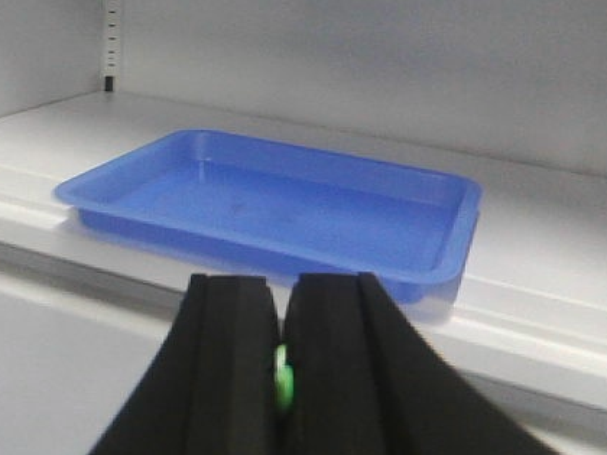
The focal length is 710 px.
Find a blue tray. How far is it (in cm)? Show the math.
Position in the image: (270, 207)
Edges: (89, 170), (469, 246)
Apparent span = √((469 − 89)² + (246 − 170)²) = 388 px
Actual span ≈ 33.1 cm
Depth = focal length × actual span ÷ apparent span = 710 × 33.1 ÷ 388 = 60.6 cm
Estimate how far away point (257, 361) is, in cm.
9.4
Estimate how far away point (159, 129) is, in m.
0.898
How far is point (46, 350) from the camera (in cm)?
61.5
